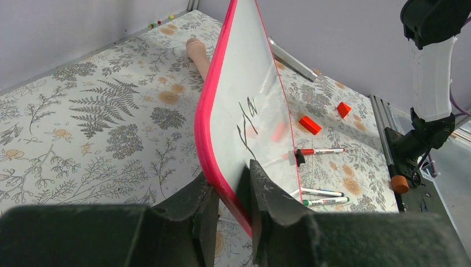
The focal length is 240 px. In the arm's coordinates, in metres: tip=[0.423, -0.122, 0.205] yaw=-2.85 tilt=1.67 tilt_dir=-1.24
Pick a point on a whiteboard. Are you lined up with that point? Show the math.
Whiteboard: at (242, 122)
Where the gripper would land if it went straight down: (233, 166)
Error right in the picture ≈ 0.003 m
Error up in the picture ≈ 0.030 m
Picture right, in the arm's axes = (cos(yaw), sin(yaw)) = (cos(-2.85), sin(-2.85)) = (-0.958, -0.287)
Picture up, in the arm's axes = (-sin(yaw), cos(yaw)) = (0.287, -0.958)
Move = error right × picture right + error up × picture up = 0.003 × (-0.958, -0.287) + 0.030 × (0.287, -0.958) = (0.006, -0.030) m
Goal = tip + move = (0.423, -0.122) + (0.006, -0.030) = (0.429, -0.152) m
Length of the move = √(0.006² + (-0.030)²) = 0.031 m
Lined up (within 0.02 m)? 0.031 ≥ 0.02, so no
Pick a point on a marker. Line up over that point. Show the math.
Marker: at (334, 200)
Where the gripper would land if it went straight down: (233, 166)
Error right in the picture ≈ 0.254 m
Error up in the picture ≈ 0.137 m, after correcting for the viewing angle (in raw pixels, the point is below the landing spot)
Picture right, in the arm's axes = (cos(yaw), sin(yaw)) = (cos(-2.85), sin(-2.85)) = (-0.958, -0.287)
Picture up, in the arm's axes = (-sin(yaw), cos(yaw)) = (0.287, -0.958)
Move = error right × picture right + error up × picture up = 0.254 × (-0.958, -0.287) + 0.137 × (0.287, -0.958) = (-0.204, -0.204) m
Goal = tip + move = (0.423, -0.122) + (-0.204, -0.204) = (0.219, -0.326) m
Length of the move = √((-0.204)² + (-0.204)²) = 0.288 m
Already lined up (within 0.02 m)? 0.288 ≥ 0.02, so no
